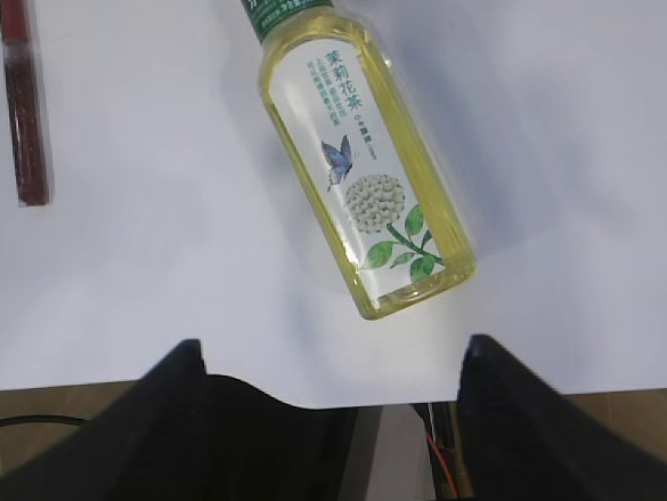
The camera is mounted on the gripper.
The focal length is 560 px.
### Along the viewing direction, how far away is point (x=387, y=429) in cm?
It's about 80.9 centimeters away.

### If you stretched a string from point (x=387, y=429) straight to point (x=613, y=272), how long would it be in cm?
About 58.0 centimeters, straight-line.

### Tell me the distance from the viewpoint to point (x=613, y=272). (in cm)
The camera is 28.7 centimeters from point (x=613, y=272).

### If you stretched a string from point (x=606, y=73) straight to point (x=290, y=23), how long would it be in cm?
It's about 16.0 centimeters.

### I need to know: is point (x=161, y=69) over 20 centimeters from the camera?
yes

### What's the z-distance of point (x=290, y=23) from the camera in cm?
Somewhere near 25.4 centimeters.

